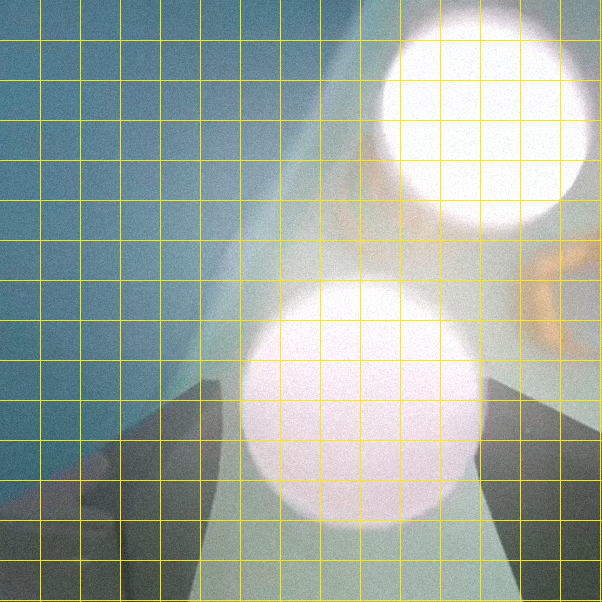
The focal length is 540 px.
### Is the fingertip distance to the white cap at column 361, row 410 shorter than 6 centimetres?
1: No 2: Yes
2

